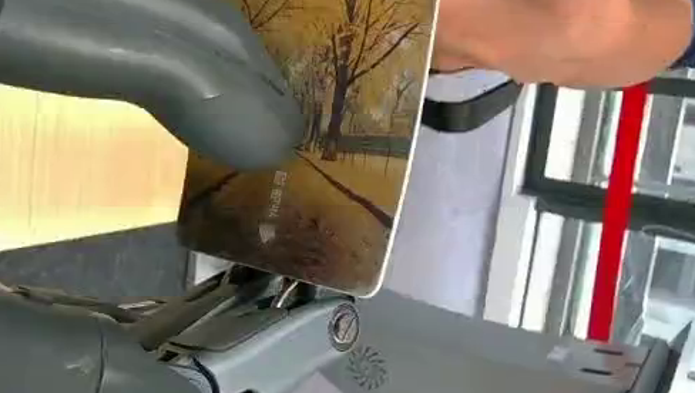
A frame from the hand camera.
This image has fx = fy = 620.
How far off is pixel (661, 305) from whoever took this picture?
3.53 metres

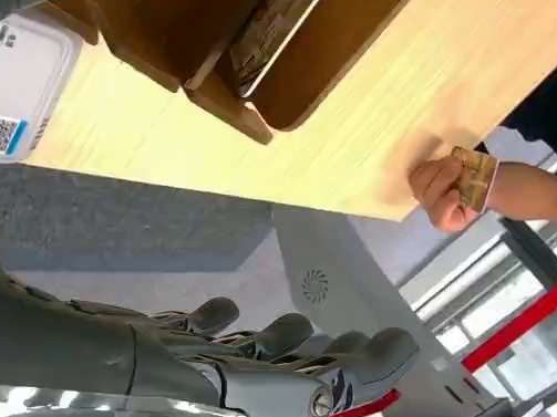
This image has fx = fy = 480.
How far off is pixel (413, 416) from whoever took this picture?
1.09 metres

